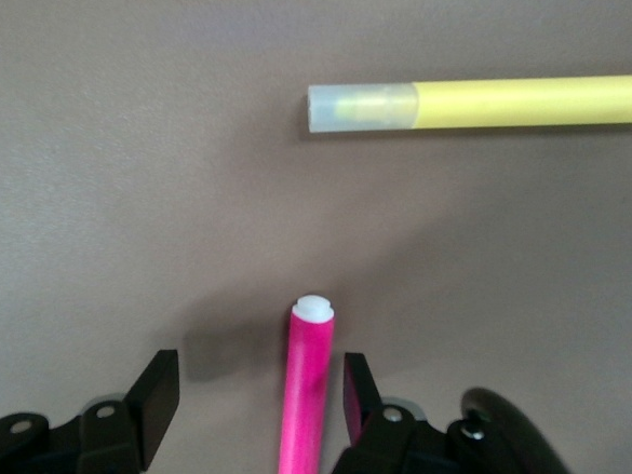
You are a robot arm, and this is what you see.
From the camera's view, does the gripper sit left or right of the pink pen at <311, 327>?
left

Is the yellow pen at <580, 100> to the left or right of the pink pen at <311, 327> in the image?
right

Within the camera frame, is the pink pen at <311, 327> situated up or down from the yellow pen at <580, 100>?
down

